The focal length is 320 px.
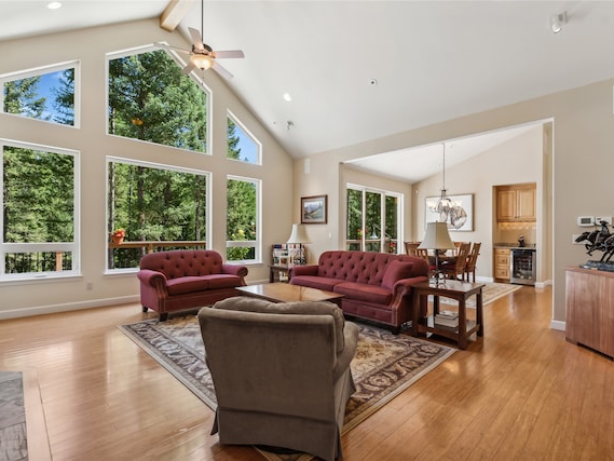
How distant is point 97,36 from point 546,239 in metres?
9.71

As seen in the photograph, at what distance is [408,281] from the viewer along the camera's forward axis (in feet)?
12.5

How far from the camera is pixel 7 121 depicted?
4237 millimetres

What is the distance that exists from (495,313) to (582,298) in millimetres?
1521

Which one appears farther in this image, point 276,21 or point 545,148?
point 545,148

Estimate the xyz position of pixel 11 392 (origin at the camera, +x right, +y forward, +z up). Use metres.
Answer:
(-2.20, 2.37, -1.21)

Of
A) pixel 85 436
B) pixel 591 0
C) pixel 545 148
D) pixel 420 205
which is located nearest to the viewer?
pixel 85 436

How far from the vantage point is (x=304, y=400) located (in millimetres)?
1653

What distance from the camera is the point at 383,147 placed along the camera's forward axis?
5.90 m

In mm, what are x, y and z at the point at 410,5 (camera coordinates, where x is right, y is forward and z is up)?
(1212, 3721, 2626)

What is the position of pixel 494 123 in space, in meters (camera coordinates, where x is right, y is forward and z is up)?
(2.67, 4.52, 1.52)

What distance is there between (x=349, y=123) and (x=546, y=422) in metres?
5.13

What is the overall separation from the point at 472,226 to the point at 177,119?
293 inches

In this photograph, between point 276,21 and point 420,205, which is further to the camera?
point 420,205

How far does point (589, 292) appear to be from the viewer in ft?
10.7

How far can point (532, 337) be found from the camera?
3.68m

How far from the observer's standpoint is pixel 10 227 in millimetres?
4378

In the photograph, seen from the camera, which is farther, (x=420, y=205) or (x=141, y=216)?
(x=420, y=205)

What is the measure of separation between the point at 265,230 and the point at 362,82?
3.66m

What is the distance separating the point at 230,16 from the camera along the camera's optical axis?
4975 mm

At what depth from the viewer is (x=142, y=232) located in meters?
5.52

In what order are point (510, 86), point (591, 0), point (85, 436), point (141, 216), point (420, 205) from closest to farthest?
point (85, 436)
point (591, 0)
point (510, 86)
point (141, 216)
point (420, 205)

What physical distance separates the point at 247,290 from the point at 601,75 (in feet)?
15.7
